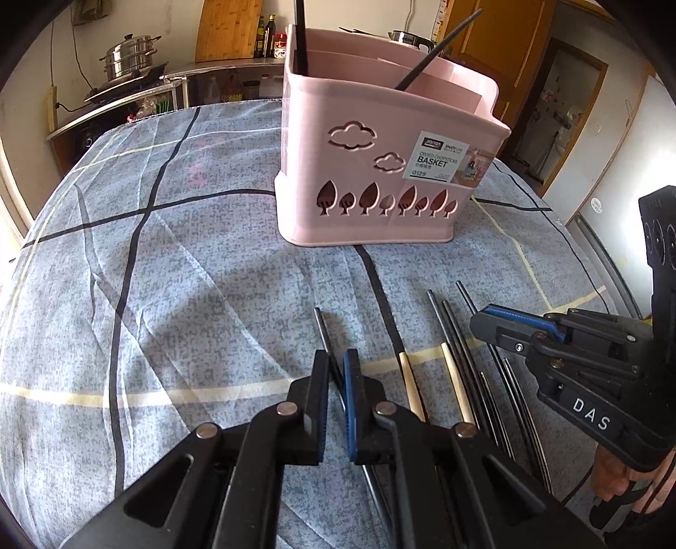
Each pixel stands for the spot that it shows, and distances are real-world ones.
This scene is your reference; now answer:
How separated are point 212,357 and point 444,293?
14.8 cm

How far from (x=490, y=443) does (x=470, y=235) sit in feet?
0.649

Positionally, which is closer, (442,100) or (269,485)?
(269,485)

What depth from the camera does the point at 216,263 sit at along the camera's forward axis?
0.486ft

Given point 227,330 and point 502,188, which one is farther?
point 502,188

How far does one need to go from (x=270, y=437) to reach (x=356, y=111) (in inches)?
5.42

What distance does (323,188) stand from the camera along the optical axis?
0.144 meters

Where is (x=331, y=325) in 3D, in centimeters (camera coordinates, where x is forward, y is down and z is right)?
(13.9, 1.9, -0.1)

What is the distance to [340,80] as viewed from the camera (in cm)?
8.8

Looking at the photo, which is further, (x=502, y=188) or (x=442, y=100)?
(x=502, y=188)

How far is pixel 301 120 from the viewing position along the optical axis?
10.6 cm

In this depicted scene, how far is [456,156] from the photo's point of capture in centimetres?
13.4

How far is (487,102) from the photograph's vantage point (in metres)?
0.130

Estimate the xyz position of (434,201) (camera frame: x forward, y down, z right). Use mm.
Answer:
(169, -64, 72)

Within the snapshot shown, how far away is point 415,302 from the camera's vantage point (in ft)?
0.515

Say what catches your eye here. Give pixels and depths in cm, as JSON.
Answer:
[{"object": "big blue cloth", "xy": [190, 275], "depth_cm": 14.0}, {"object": "pink basket", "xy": [380, 220], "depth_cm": 17.4}]

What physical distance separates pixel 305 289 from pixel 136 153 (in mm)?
297

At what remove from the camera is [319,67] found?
0.357 ft
